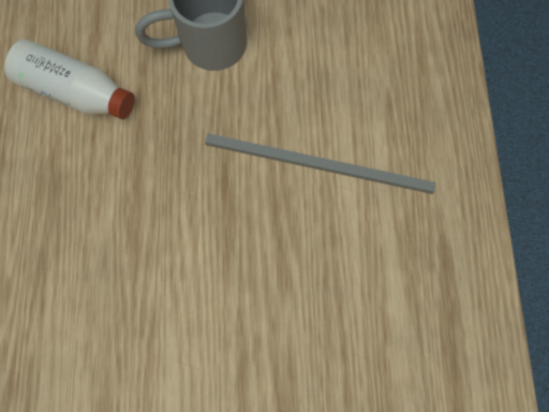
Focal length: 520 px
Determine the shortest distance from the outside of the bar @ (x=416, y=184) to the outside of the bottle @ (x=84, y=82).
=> approximately 84 mm
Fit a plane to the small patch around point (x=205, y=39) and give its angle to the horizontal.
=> approximately 90°
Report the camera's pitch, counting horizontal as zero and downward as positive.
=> approximately 75°
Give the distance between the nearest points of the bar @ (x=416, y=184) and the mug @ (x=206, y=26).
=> approximately 77 mm
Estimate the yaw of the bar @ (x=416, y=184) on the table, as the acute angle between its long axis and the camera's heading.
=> approximately 76°
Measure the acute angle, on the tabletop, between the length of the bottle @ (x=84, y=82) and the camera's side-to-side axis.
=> approximately 24°
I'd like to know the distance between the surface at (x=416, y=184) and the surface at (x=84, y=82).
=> approximately 349 mm
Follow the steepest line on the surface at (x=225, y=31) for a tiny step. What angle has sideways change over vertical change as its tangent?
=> approximately 0°
